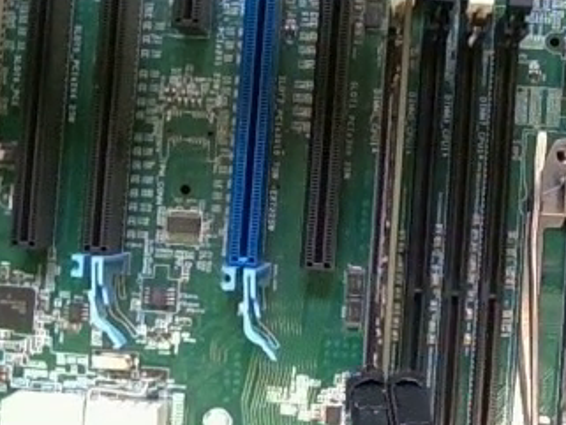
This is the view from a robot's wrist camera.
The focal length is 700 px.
The range from the camera to the surface at <0, 108> is 20.5 centimeters.
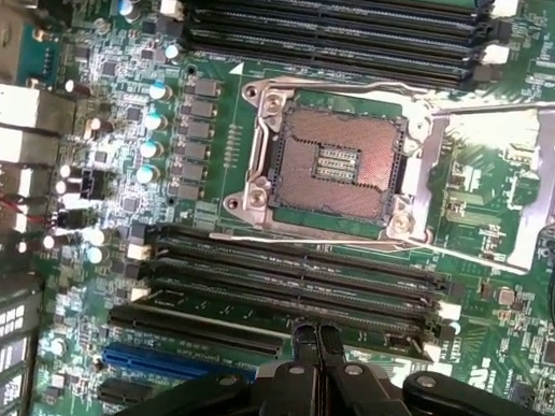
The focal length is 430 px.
The range from the camera to the surface at <239, 140> is 21.0 centimeters.
